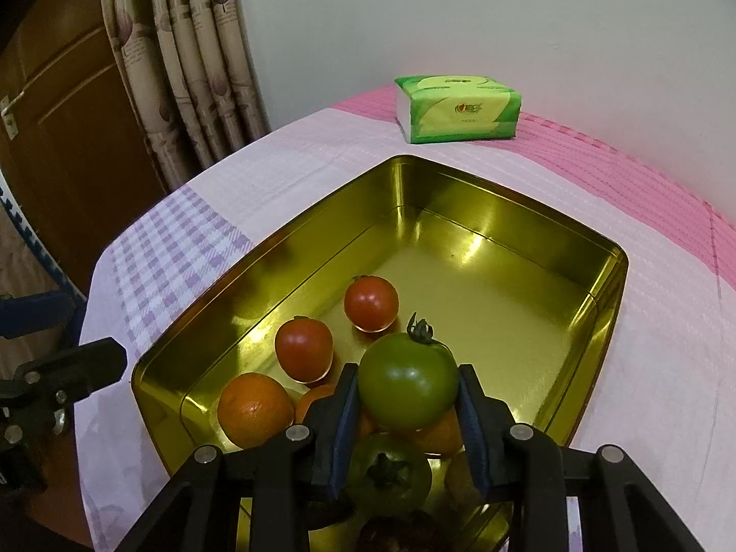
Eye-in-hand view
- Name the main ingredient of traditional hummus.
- Chickpeas
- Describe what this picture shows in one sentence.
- A black gripper holds a green tomato over a shiny gold tray of tomatoes and orange fruit, on a table covered with a pink and white cloth.
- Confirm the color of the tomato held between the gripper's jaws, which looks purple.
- It's green, not purple.
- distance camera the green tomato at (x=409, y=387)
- Somewhere near 10.0 cm.
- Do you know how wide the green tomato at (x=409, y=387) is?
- Roughly 3.6 cm.
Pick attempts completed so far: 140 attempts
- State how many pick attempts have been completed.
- 140 attempts
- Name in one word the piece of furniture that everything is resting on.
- Table
